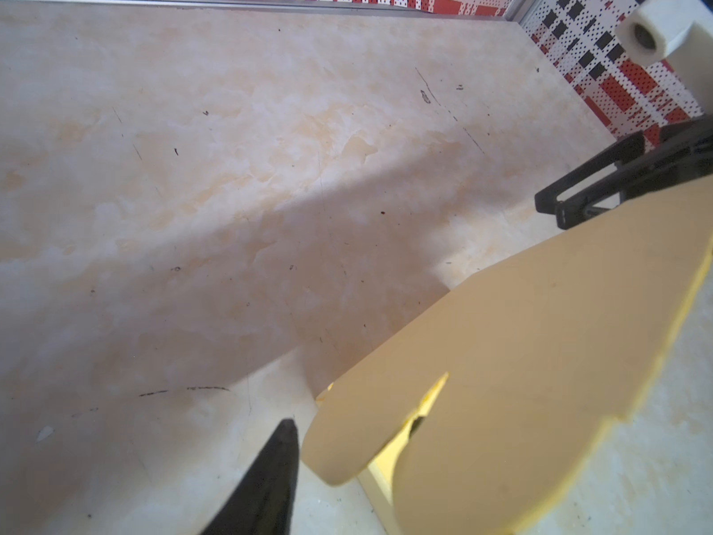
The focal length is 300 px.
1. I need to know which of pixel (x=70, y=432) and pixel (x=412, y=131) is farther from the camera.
Farther: pixel (x=412, y=131)
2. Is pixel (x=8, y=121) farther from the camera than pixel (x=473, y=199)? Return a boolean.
false
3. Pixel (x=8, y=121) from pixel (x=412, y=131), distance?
Close to 342 millimetres.
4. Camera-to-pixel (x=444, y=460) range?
Approximately 67 millimetres.
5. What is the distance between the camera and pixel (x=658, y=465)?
About 280 millimetres from the camera.
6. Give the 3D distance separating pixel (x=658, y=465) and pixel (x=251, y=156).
Roughly 452 millimetres in a straight line.
